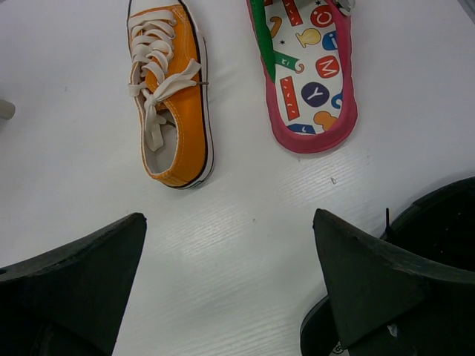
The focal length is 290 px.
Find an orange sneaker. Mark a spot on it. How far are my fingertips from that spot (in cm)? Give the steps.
Where the fingertips would meet: pixel (228, 218), depth ≈ 14.9 cm
Orange sneaker: pixel (172, 97), depth ≈ 28.8 cm
Forward = object depth - fingertip depth = 28.8 - 14.9 = 13.9 cm
Right of the fingertips ≈ -6.0 cm
Down from the fingertips ≈ -10.1 cm
Total distance = sqrt(forward^2 + right^2 + down^2) = sqrt(13.9^2 + (-6.0)^2 + (-10.1)^2) = 18.2 cm
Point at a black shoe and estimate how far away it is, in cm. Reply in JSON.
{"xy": [434, 245], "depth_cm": 24.0}
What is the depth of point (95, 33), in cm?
39.4
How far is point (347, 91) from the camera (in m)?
0.28
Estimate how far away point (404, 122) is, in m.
0.29
